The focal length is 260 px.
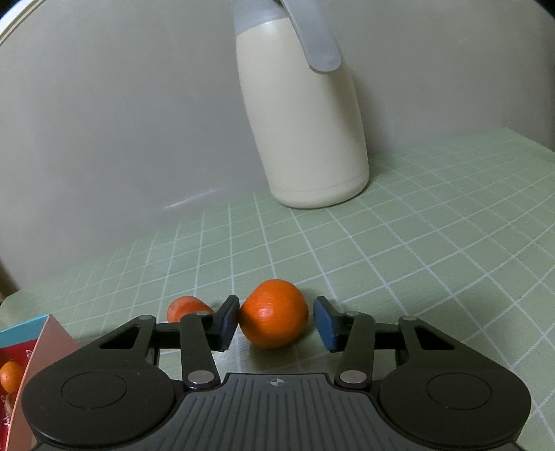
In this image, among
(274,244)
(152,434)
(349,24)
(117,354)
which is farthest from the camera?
(349,24)

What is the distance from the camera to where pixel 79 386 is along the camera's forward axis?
4.4 cm

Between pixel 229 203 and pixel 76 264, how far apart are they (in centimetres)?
30.6

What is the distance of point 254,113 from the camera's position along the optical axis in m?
0.25

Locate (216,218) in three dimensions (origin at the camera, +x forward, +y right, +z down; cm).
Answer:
(33.8, -8.0, -2.7)

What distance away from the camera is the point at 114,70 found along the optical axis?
0.887 ft

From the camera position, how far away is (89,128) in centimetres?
30.5

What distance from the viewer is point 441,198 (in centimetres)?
23.3

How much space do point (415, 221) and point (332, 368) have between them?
0.16 m

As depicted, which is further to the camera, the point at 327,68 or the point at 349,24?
the point at 349,24

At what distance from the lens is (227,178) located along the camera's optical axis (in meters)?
0.38

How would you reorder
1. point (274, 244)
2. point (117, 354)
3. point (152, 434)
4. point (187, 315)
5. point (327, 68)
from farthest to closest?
point (274, 244), point (327, 68), point (187, 315), point (117, 354), point (152, 434)

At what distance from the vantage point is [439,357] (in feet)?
0.20

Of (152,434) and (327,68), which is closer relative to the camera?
(152,434)

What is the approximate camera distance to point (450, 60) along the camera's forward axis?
1.016 ft

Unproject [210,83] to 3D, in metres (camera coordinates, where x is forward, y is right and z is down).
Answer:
(0.309, -0.093, -0.219)

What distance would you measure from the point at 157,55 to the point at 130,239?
29.0cm

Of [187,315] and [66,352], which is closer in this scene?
[187,315]

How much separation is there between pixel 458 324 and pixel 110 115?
1.550 ft

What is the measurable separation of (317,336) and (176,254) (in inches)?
7.96

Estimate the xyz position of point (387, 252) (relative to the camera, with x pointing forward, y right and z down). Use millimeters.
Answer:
(196, 89, 10)

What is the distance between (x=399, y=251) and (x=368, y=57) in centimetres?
31.7

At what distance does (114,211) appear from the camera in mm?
378
